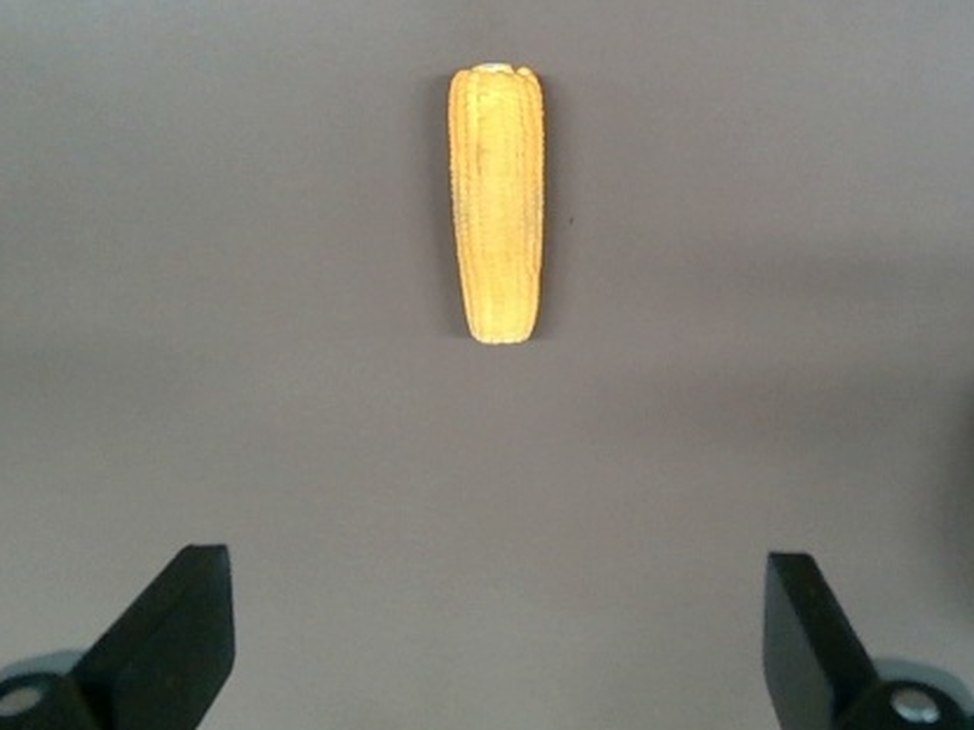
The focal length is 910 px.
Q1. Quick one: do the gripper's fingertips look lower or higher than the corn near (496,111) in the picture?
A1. Lower.

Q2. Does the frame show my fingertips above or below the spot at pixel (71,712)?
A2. Above.

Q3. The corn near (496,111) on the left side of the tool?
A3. Yes.

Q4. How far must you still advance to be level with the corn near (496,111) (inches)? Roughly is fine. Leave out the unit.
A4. 13

